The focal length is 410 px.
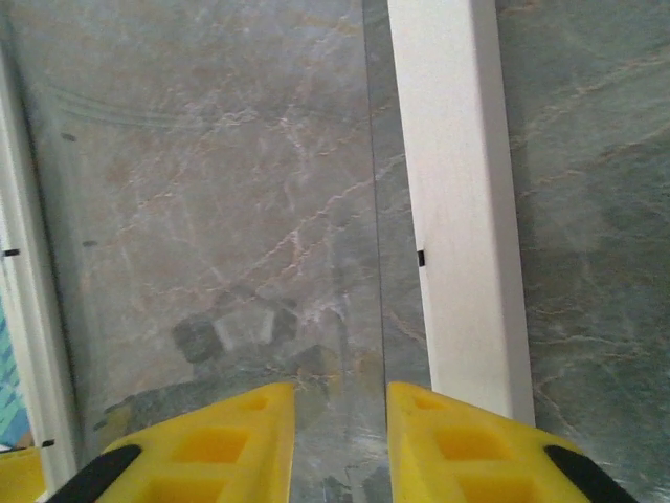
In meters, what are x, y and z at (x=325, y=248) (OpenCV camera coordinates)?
(-0.005, 0.000, 0.155)

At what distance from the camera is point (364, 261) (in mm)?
145

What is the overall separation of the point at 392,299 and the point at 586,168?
0.228 feet

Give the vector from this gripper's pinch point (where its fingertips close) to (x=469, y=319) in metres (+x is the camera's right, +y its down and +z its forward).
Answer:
(0.038, -0.015, 0.026)

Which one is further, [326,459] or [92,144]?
[92,144]

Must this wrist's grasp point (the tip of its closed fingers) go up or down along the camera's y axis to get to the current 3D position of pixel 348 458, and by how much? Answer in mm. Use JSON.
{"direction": "down", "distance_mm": 48}

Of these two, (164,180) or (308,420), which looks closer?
(308,420)

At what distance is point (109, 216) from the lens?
247mm

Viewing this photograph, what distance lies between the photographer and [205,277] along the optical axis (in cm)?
19.9

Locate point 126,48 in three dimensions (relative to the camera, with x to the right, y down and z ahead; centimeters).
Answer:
(-11.2, -10.5, 21.4)

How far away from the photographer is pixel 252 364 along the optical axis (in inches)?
7.38

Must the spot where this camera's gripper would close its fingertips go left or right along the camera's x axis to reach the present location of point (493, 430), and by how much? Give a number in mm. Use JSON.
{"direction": "right", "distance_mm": 26}

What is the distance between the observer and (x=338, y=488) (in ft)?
0.548

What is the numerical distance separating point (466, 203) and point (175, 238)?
0.153 meters

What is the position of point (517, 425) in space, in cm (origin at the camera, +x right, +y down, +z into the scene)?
(3.1, 3.1, 7.0)

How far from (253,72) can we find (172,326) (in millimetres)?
140

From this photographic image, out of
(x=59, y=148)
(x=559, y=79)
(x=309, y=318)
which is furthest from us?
(x=59, y=148)

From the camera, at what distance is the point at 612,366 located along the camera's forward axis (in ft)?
0.346

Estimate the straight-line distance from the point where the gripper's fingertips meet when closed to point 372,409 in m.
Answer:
0.065

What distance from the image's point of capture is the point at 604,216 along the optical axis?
0.102m

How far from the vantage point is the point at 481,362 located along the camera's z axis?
118mm

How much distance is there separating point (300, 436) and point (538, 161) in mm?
142

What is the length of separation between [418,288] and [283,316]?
0.210ft

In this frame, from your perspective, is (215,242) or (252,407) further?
(215,242)

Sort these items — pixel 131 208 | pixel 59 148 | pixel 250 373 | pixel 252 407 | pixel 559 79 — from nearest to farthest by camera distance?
pixel 252 407 → pixel 559 79 → pixel 250 373 → pixel 131 208 → pixel 59 148

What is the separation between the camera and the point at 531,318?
4.55 inches
